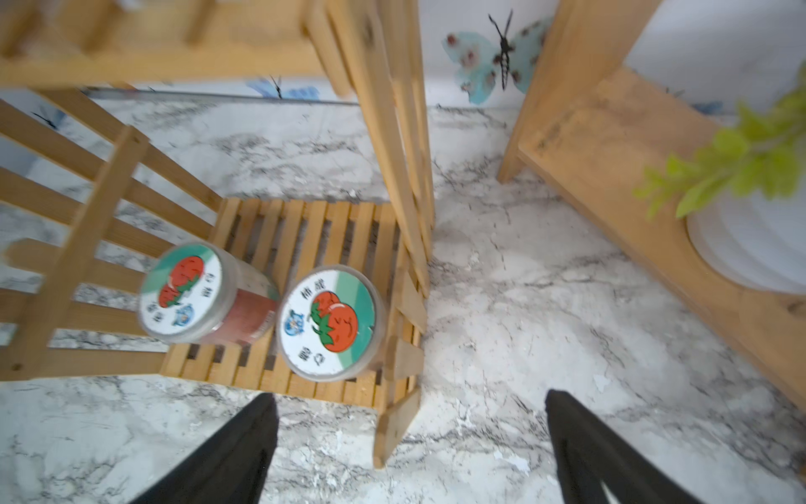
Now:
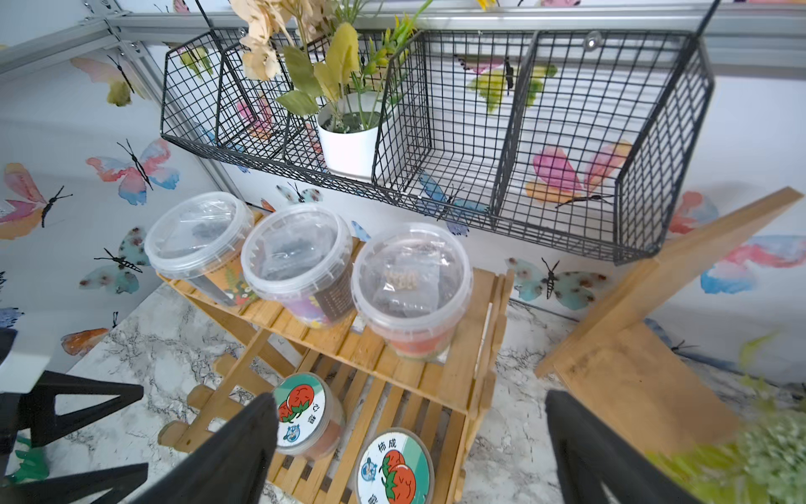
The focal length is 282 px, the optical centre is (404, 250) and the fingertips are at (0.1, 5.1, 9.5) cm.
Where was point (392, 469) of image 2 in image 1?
[324, 313]
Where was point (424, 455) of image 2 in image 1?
[363, 284]
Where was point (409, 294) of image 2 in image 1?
out of view
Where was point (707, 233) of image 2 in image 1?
out of view
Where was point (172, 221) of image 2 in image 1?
out of view
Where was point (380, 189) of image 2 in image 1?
out of view
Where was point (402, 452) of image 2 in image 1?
[334, 290]
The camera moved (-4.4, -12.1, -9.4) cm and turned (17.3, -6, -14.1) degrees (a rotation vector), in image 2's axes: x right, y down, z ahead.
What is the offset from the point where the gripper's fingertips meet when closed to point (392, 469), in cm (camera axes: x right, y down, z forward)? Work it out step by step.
In image 1: (324, 313)
Lens distortion: small, but non-square pixels can throw off triangulation
Depth by eye: about 29.8 cm
Right of the camera: about -1.3 cm
Down from the camera: about 21.7 cm
Offset = (right, down, depth) - fingertips = (-1.3, 21.7, 29.8) - (0.1, 5.1, 9.5) = (-1.4, 16.6, 20.3) cm
Between the fingers? no
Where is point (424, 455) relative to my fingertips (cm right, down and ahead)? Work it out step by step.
In image 1: (363, 284)
Lens distortion: small, but non-square pixels can throw off triangulation
Depth by eye: about 30.3 cm
Right of the camera: about 2.1 cm
Down from the camera: about 20.6 cm
Offset = (right, down, depth) - fingertips = (2.1, 20.6, 30.3) - (0.1, 5.1, 9.5) = (2.0, 15.5, 20.8) cm
Between the fingers? no
